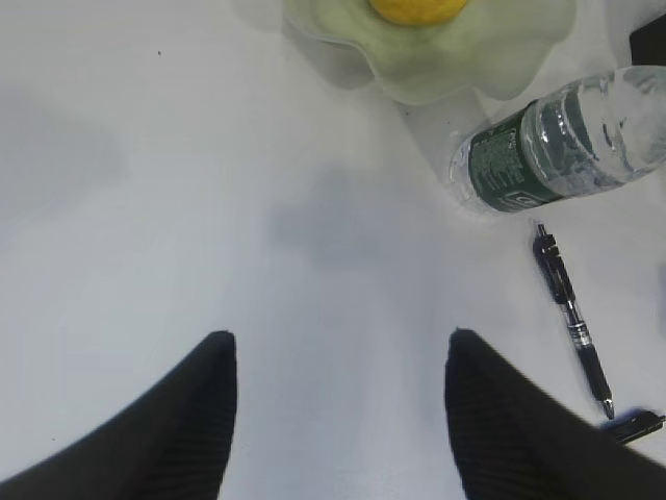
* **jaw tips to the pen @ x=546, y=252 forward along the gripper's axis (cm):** 23.7
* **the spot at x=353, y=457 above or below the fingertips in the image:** below
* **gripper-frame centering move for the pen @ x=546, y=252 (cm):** right by 14.8, then down by 7.1
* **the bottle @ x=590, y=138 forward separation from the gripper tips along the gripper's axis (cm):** 15.2
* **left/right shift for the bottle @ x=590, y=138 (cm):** right by 12.2
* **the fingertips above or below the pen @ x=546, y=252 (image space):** below
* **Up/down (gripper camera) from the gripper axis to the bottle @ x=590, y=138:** up
